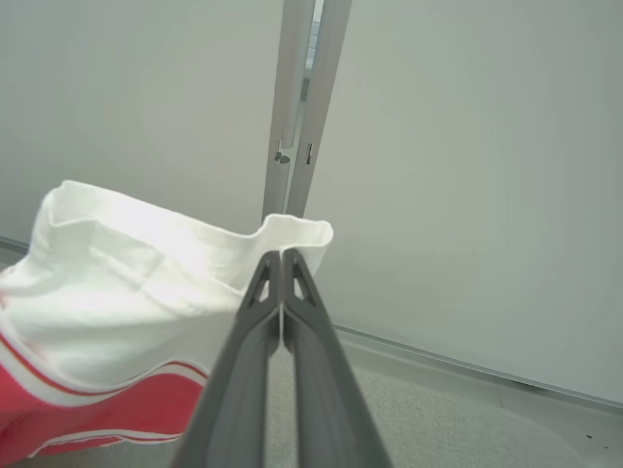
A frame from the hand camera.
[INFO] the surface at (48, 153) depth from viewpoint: 0.534 m
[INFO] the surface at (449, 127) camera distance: 0.453 m
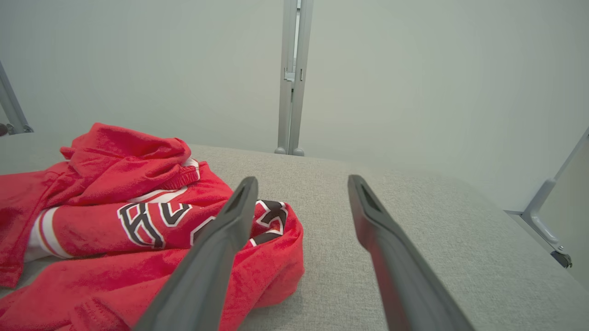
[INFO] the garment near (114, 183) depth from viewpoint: 0.224 m
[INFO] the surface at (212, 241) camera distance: 0.072 m
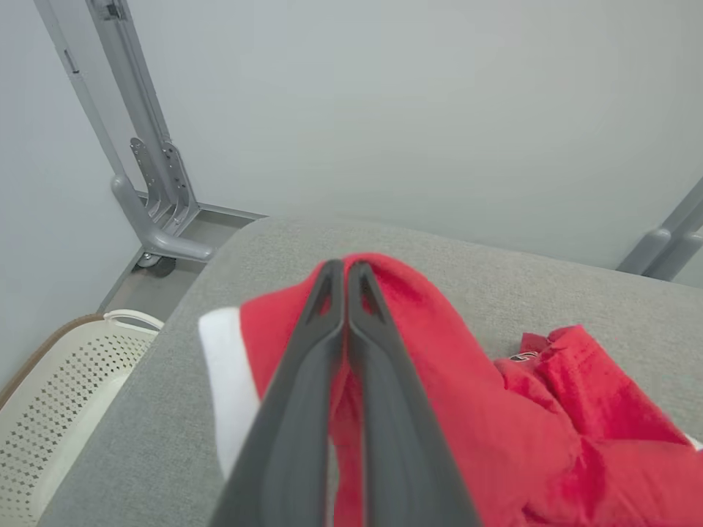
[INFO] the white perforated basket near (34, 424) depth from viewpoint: 0.520 m
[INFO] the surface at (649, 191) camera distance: 0.576 m
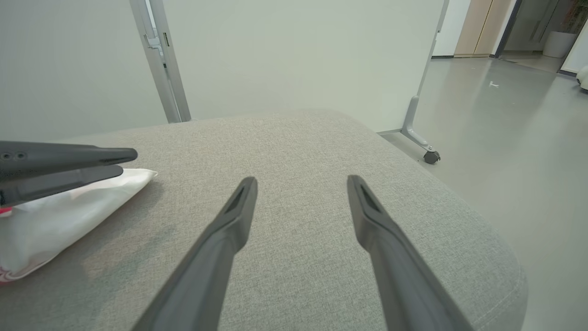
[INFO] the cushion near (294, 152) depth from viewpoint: 0.354 m
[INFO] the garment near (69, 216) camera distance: 0.196 m
